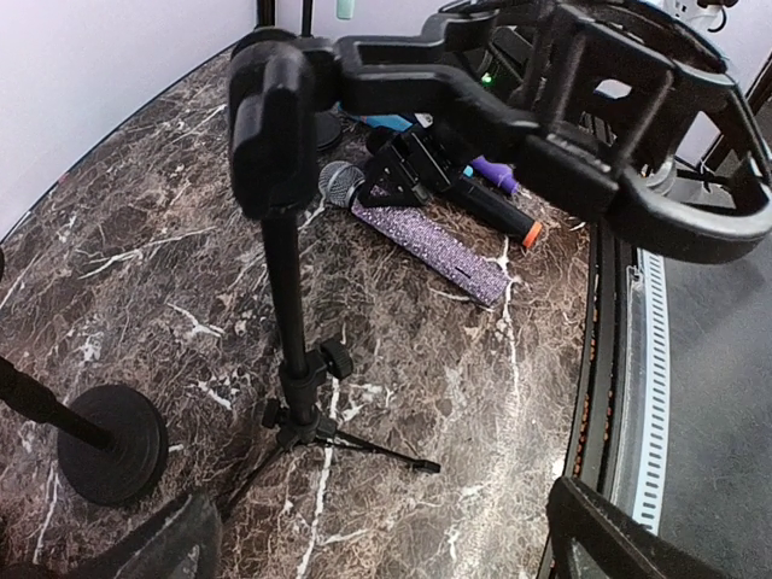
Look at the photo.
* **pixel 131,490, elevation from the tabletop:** 1.5 cm
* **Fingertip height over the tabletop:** 23.7 cm
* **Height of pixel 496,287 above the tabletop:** 1.7 cm
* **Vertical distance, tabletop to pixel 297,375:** 16.2 cm
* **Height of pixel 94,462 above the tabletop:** 1.8 cm
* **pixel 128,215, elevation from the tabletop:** 0.0 cm
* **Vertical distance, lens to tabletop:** 34.3 cm
